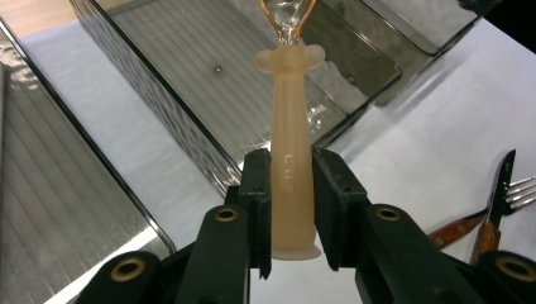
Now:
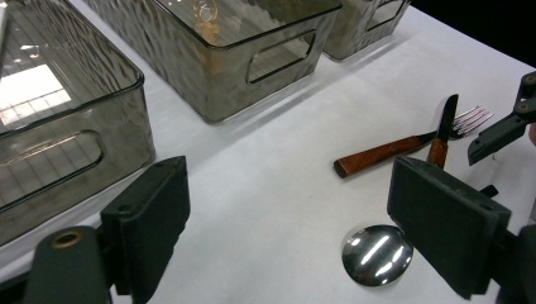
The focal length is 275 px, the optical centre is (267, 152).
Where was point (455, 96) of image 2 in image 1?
[512, 153]
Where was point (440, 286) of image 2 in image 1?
out of view
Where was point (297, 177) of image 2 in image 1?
[334, 282]
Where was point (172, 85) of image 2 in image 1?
[196, 162]
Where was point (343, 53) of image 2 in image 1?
[390, 98]
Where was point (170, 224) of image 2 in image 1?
on the gripper
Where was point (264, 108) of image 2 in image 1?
hidden
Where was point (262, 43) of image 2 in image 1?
hidden
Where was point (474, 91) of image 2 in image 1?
[534, 141]
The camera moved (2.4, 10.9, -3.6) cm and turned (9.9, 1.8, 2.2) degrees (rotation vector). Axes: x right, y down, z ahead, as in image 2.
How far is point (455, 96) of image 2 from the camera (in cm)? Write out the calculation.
Same point in image 1: (512, 153)
Lens distortion: small
Without the rotation = (512, 153) rotated by (-9.9, -1.8, -2.2) degrees = (501, 191)
Disparity in y = 191 - 96 = 95 px
Pixels from centre = 191 - 152 = 39 px
Depth = (focal length * move down - pixels from centre * move ahead) / disparity = (275 * 10.9 - 39 * (-3.6)) / 95 = (2997.5 - (-140.4)) / 95 = 3137.9 / 95 = 33.0 cm
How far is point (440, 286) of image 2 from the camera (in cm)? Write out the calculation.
Same point in image 1: out of view, so can't triangulate
Estimated depth ~ 19.1 cm
